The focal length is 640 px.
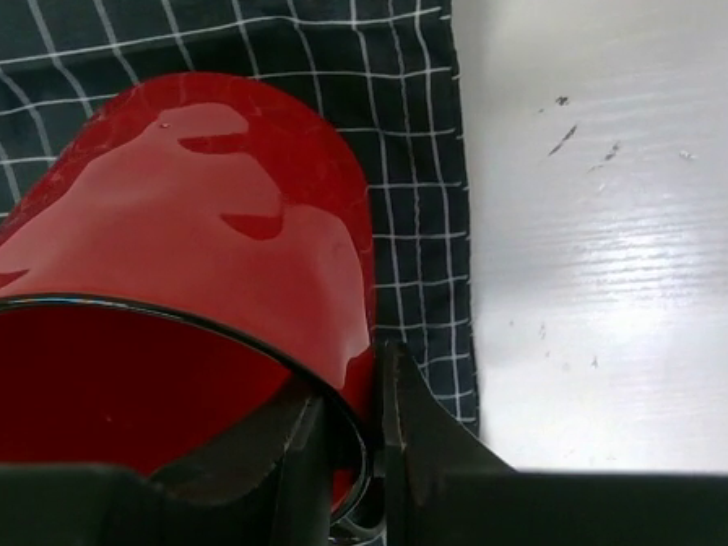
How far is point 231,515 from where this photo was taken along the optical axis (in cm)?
5.3

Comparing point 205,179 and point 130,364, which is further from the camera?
point 130,364

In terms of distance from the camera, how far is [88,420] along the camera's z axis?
148 mm

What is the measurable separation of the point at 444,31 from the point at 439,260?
69 mm

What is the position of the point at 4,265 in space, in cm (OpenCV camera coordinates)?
(-5.7, -0.1, 10.2)

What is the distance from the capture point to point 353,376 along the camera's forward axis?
11.7 cm

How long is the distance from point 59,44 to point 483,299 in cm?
14.6

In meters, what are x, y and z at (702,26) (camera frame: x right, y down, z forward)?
(0.089, -0.065, 0.163)

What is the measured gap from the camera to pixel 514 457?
24.4 centimetres

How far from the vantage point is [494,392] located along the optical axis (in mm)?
230

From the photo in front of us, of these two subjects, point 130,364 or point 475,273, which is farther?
point 475,273

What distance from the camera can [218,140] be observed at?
12.4cm

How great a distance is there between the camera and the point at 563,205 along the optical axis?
0.192 metres

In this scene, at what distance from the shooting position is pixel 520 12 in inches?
6.57

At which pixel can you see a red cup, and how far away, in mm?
(161,262), 100 mm

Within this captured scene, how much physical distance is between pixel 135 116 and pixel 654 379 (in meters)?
0.185

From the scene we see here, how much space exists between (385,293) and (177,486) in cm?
13.7

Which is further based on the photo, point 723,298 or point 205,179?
point 723,298
